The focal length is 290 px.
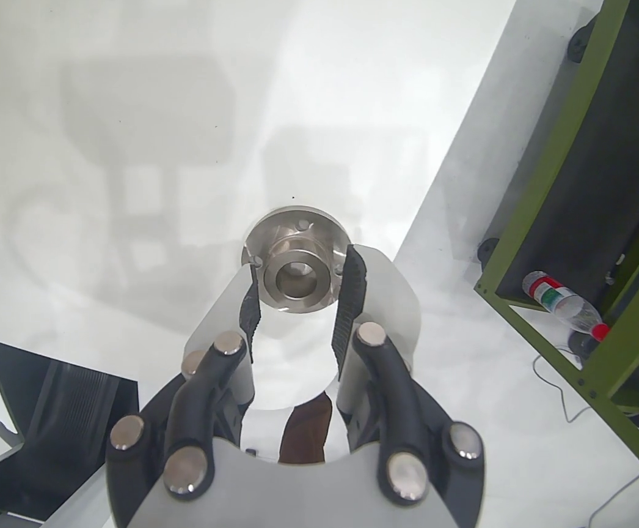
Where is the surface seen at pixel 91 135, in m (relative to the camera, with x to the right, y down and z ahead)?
(-0.102, -0.057, 0.123)

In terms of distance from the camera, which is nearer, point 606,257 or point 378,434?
point 378,434

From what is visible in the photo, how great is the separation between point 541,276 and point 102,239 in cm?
83.5

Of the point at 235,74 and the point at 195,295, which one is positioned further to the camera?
the point at 195,295

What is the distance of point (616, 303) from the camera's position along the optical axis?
0.71 m

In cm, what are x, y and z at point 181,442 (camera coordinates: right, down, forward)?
(-2.9, 3.8, 5.9)

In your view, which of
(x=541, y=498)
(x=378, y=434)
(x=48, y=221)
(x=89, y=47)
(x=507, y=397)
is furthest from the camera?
(x=541, y=498)

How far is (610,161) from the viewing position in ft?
1.98

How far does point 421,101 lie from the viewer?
121 millimetres

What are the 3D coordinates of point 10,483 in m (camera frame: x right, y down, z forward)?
(-0.603, 0.429, 0.472)

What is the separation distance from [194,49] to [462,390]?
118.2 centimetres

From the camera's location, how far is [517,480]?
1.25 metres

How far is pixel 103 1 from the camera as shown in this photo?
0.10 m

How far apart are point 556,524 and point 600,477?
0.41m

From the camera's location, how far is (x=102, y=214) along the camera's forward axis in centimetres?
13.8

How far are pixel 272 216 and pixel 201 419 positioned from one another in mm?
92

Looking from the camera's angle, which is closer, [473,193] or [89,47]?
[89,47]

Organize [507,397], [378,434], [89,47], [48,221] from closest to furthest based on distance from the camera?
[378,434] → [89,47] → [48,221] → [507,397]

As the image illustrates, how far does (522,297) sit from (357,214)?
0.75 meters

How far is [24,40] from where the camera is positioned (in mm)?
105

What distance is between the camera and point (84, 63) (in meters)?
0.11

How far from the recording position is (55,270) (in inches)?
5.91

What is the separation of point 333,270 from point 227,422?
0.07 metres
